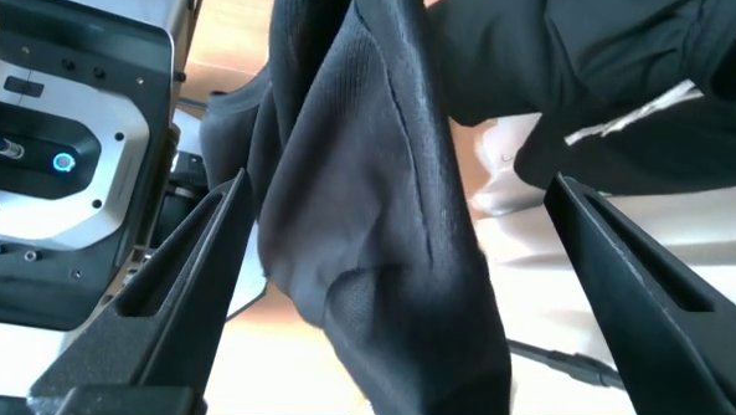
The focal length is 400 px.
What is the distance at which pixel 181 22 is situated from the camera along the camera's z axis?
14.27 inches

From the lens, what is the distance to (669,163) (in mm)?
514

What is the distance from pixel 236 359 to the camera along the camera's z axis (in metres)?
1.077

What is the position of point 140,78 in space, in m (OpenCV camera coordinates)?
(-0.206, -0.117, 0.362)

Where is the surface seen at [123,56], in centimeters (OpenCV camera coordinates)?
(-21.9, -13.5, 35.7)

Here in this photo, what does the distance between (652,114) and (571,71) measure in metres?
0.099

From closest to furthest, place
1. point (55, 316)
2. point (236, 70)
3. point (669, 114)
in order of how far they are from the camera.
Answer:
point (55, 316)
point (669, 114)
point (236, 70)

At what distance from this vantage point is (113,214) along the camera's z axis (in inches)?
13.44

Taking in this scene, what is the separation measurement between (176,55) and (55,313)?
0.241 meters

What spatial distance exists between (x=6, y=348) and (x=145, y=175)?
164mm

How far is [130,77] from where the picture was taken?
360mm

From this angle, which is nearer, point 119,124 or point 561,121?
point 119,124

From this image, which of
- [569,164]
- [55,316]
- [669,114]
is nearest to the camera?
[55,316]

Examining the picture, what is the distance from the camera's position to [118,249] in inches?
13.42

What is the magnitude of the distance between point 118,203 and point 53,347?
0.394ft

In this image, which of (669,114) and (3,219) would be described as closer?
(3,219)

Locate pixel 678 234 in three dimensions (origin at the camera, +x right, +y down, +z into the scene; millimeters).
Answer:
(523, 45, 662)

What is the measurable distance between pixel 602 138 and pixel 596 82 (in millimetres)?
96

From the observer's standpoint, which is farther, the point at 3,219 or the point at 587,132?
the point at 587,132

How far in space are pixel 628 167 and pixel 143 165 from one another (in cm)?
60.2

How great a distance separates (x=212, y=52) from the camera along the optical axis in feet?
3.728

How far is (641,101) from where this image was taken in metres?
0.428

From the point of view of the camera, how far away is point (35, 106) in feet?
1.088
